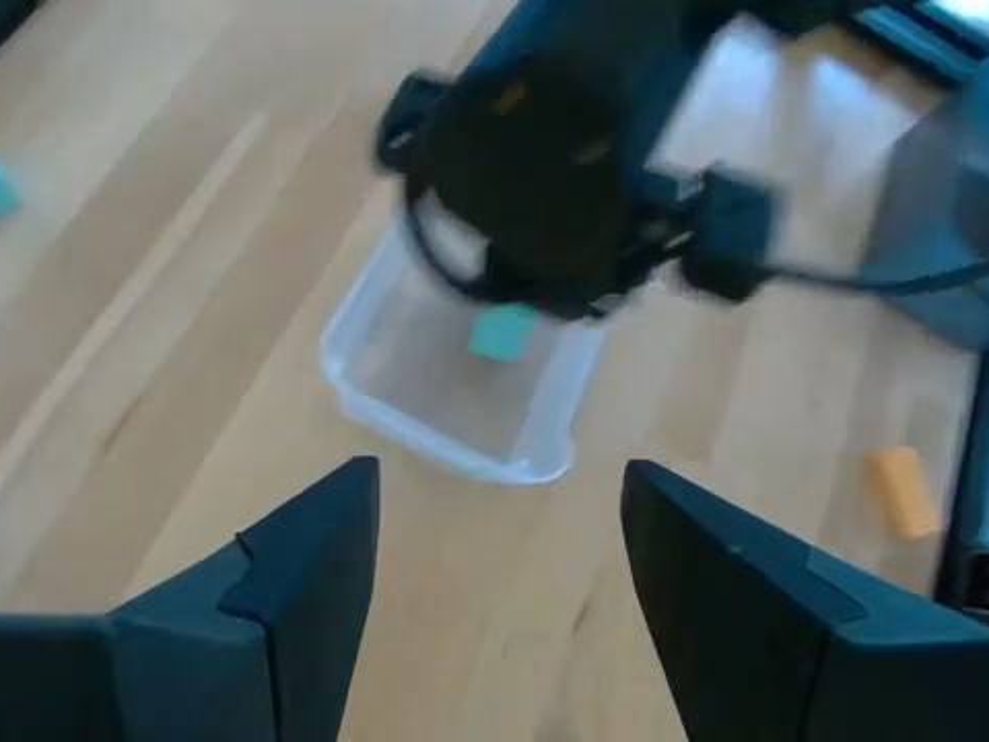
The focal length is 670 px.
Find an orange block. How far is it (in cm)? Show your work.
Pixel: (899, 481)
Opposite edges: (887, 450), (921, 536)
Span in pixels = √((921 − 887)² + (536 − 450)²) = 92 px
Actual span ≈ 6.2 cm
Depth = focal length × actual span ÷ span in pixels = 670 × 6.2 ÷ 92 = 45.2 cm
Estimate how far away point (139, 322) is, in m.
0.385
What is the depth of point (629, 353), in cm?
45.7
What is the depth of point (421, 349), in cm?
42.2
